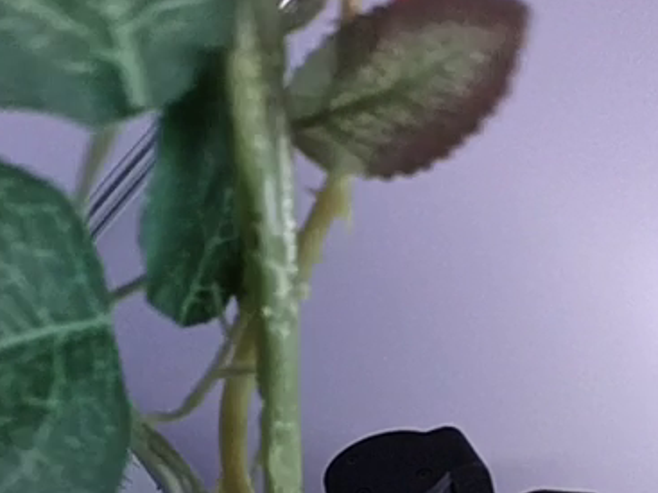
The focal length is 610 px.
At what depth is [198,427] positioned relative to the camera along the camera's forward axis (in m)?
0.674

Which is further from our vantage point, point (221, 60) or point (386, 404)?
point (386, 404)

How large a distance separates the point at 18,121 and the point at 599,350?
0.640 metres

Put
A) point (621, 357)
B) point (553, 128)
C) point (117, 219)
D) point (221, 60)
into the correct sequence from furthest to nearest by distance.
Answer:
point (117, 219) → point (553, 128) → point (621, 357) → point (221, 60)

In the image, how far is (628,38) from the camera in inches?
25.66

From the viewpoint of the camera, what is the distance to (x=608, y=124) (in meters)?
0.643

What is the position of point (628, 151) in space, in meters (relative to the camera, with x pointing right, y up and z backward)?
(0.339, 0.112, -0.635)

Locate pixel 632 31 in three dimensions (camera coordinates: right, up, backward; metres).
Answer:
(0.367, 0.264, -0.652)

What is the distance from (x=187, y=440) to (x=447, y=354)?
1.031 ft

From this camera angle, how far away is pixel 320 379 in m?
0.657

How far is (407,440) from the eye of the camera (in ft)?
0.885

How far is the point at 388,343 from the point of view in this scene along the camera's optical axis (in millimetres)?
649

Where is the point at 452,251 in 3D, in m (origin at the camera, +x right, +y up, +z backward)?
(0.133, -0.005, -0.652)

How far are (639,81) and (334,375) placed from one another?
492 mm

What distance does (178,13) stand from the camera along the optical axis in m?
0.063

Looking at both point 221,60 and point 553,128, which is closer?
point 221,60

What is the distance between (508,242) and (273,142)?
1.991 ft

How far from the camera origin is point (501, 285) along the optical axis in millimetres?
637

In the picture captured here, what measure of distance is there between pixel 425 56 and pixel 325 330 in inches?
23.55

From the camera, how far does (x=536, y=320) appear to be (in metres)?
0.626

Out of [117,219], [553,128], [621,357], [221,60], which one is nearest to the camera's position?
[221,60]

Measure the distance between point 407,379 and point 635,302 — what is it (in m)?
0.266
